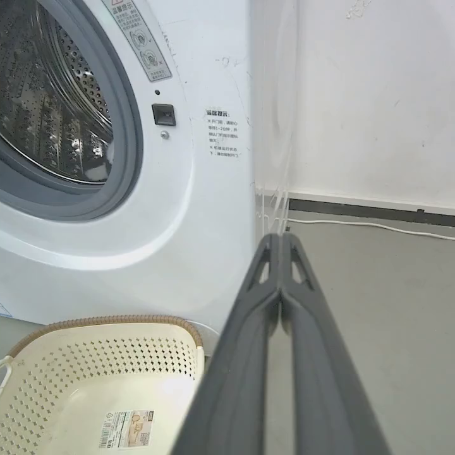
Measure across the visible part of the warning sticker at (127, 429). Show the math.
Physical size ~ 8.4 cm
Opposite edges: (101, 429), (151, 429)
Size in the image = 151 - 101 = 50 px
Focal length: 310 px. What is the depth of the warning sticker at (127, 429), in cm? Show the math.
Depth = focal length * physical size / size in the image = 310 * 8.4 / 50 = 52.1 cm
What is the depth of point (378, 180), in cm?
88.2
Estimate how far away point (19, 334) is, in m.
0.637
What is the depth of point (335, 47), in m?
0.708
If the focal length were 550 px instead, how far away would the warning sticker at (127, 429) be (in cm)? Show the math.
Depth = focal length * physical size / size in the image = 550 * 8.4 / 50 = 92.4 cm
